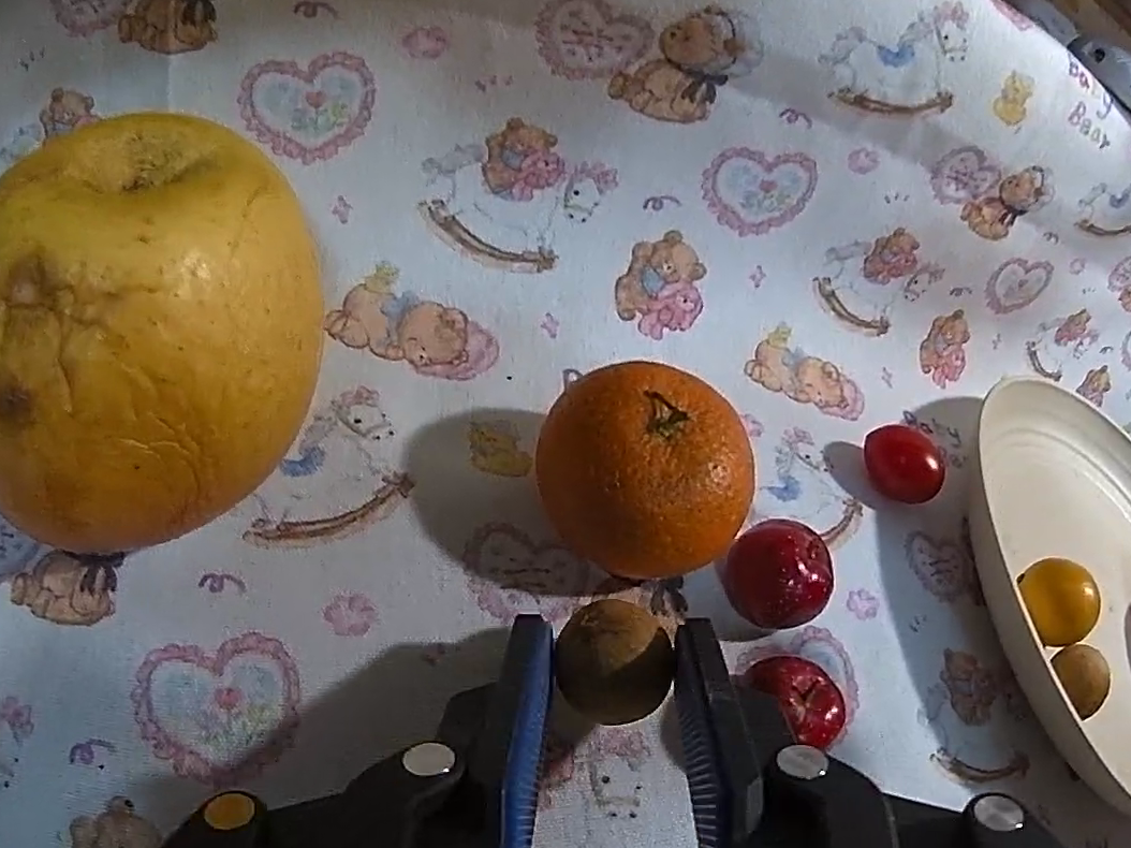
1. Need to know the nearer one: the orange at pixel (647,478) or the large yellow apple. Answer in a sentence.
The large yellow apple is closest.
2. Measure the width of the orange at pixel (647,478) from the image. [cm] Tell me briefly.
Around 4.9 centimetres across.
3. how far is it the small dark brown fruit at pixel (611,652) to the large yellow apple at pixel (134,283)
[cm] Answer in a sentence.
I'd say 10.1 centimetres.
